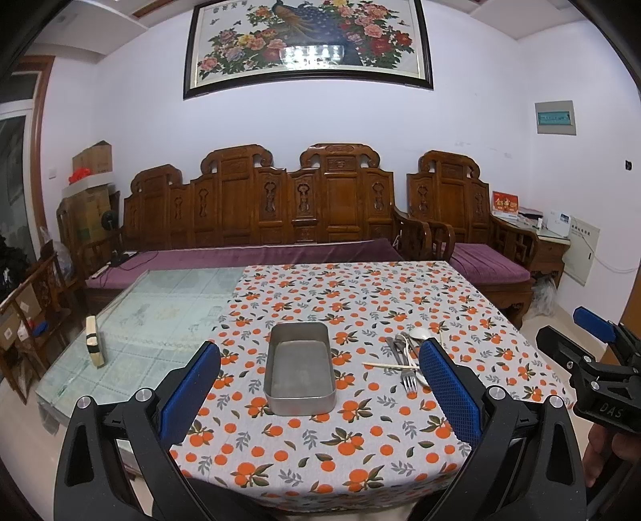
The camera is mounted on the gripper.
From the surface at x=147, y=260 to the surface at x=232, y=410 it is one hundred forty-eight centimetres.
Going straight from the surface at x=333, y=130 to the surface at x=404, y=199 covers sixty-nine centimetres.
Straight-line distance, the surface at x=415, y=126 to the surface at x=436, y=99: thirty-one centimetres.
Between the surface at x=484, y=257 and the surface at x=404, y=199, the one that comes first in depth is the surface at x=484, y=257.
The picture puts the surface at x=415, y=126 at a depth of one hundred forty centimetres.
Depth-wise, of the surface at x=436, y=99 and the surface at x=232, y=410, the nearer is the surface at x=232, y=410.
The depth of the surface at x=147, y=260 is one hundred thirty-nine centimetres.
